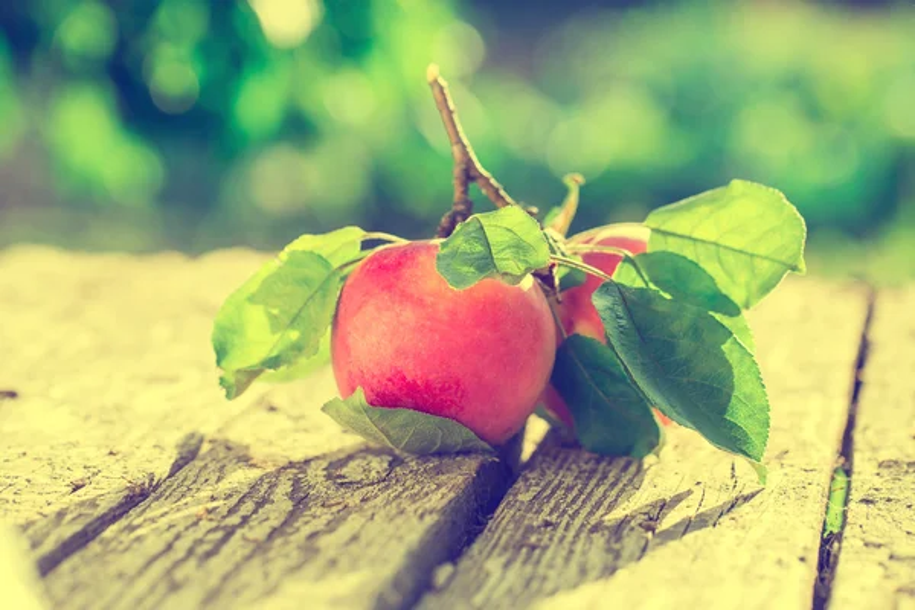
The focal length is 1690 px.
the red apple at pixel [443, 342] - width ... 7.0 cm
